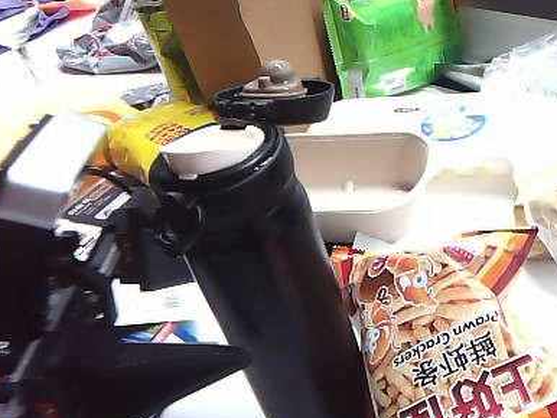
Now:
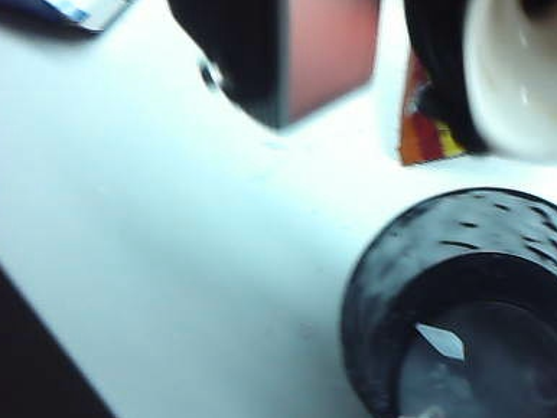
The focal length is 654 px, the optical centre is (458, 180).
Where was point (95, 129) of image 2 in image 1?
out of view
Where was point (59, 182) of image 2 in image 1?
out of view
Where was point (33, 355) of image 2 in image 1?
out of view
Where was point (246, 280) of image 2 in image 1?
out of view
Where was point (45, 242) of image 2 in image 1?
out of view
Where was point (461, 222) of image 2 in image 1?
out of view
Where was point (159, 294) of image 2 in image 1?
out of view
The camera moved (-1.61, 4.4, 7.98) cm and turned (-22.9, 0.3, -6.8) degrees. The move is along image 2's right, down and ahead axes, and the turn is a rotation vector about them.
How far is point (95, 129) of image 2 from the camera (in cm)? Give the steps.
Same point in image 1: out of view, so can't triangulate
Depth ≈ 33.2 cm
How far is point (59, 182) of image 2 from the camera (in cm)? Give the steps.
Same point in image 1: out of view, so can't triangulate
Depth ≈ 31.7 cm
